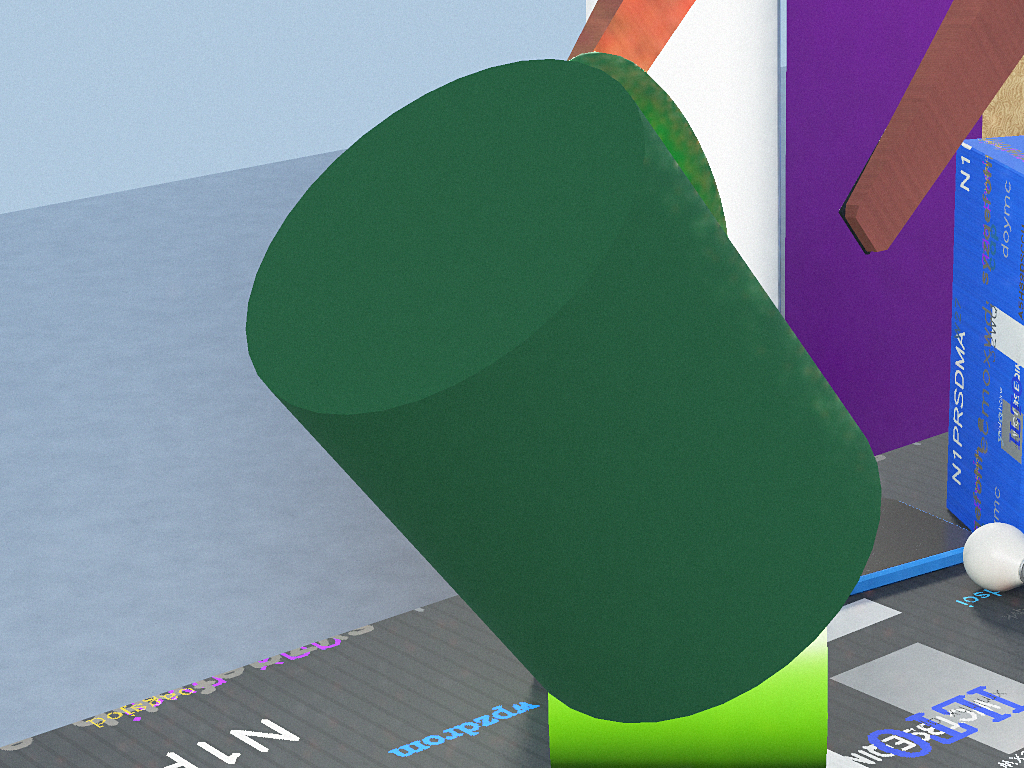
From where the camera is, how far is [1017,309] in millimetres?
1079

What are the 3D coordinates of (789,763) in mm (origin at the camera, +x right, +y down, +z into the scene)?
(85, 116, 743)

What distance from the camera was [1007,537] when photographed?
107.4 cm

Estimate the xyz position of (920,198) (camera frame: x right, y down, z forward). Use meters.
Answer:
(0.067, -0.030, 0.399)

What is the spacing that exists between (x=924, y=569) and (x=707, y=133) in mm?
431

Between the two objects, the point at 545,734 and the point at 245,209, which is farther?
the point at 245,209

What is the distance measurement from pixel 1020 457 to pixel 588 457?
0.758 m

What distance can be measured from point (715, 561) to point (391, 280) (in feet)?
0.223

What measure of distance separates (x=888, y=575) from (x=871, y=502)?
2.285 feet

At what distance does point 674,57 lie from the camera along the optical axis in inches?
28.52

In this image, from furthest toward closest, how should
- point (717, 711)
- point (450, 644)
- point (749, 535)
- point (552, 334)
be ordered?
point (450, 644) > point (717, 711) > point (749, 535) > point (552, 334)

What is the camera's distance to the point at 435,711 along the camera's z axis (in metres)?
0.985

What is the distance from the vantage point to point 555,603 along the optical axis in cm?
38.7

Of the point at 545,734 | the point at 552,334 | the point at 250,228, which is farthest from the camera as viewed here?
the point at 250,228

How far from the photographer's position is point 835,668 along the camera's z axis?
101.4 centimetres

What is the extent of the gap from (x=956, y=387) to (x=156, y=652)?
224.1 cm

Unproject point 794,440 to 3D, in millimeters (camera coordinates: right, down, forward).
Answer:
(45, 9, 390)

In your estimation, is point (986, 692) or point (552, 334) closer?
point (552, 334)

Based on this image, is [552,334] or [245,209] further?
[245,209]

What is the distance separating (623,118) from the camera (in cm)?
37.1

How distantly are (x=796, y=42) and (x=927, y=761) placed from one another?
2573mm

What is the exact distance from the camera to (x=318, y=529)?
145.15 inches

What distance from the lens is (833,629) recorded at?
1.053m
